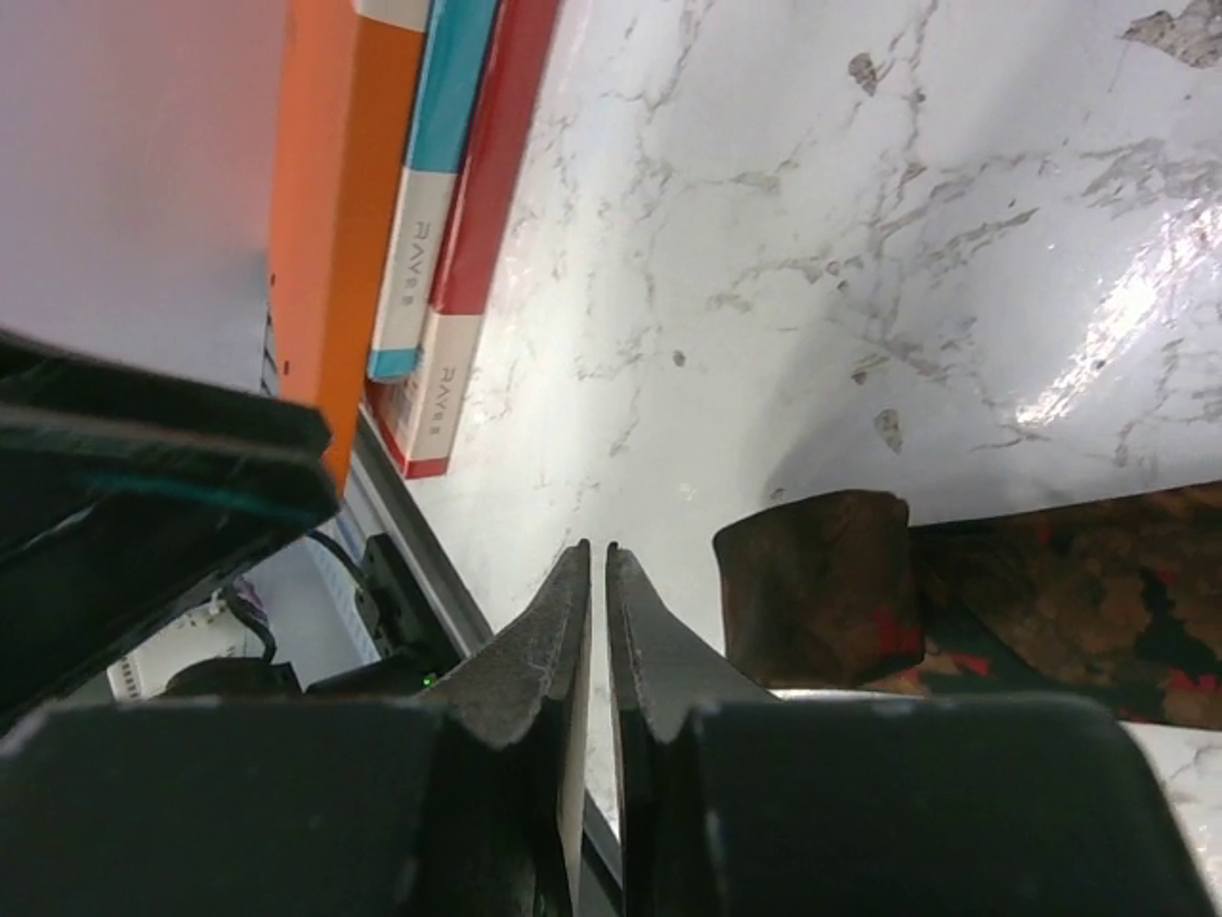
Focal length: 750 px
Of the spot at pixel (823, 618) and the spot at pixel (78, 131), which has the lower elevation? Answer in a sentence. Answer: Of the spot at pixel (823, 618) and the spot at pixel (78, 131), the spot at pixel (823, 618) is lower.
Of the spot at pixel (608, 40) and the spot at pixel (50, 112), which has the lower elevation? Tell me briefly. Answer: The one that's lower is the spot at pixel (608, 40).
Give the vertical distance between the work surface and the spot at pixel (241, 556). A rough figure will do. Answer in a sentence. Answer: The spot at pixel (241, 556) is 14 centimetres above the work surface.
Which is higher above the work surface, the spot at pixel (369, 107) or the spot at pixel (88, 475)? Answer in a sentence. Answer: Of the spot at pixel (369, 107) and the spot at pixel (88, 475), the spot at pixel (88, 475) is higher.
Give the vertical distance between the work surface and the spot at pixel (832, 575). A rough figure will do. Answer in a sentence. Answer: Measured up from the work surface, the spot at pixel (832, 575) is at 5 centimetres.
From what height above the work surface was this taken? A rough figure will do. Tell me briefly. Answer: The lens's height over the work surface is 17 centimetres.
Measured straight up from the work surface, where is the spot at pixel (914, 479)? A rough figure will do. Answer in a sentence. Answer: Measured up from the work surface, the spot at pixel (914, 479) is at 0 centimetres.
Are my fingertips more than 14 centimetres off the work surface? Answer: no
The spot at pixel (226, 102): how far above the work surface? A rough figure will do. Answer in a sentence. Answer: Relative to the work surface, the height of the spot at pixel (226, 102) is 4 centimetres.
